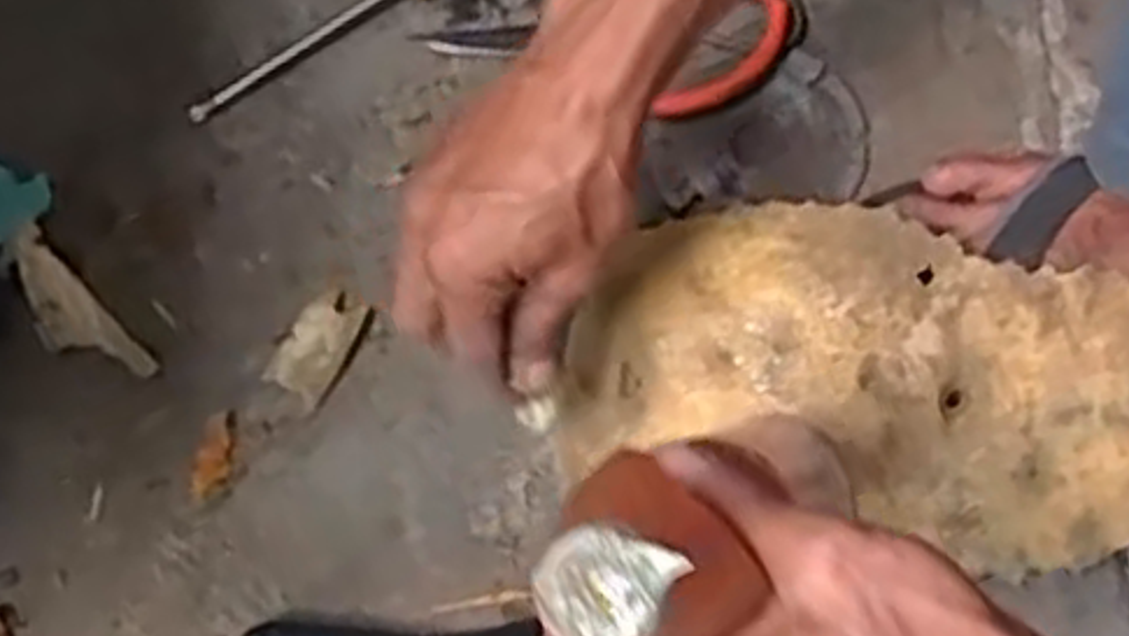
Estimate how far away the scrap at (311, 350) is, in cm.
62.9
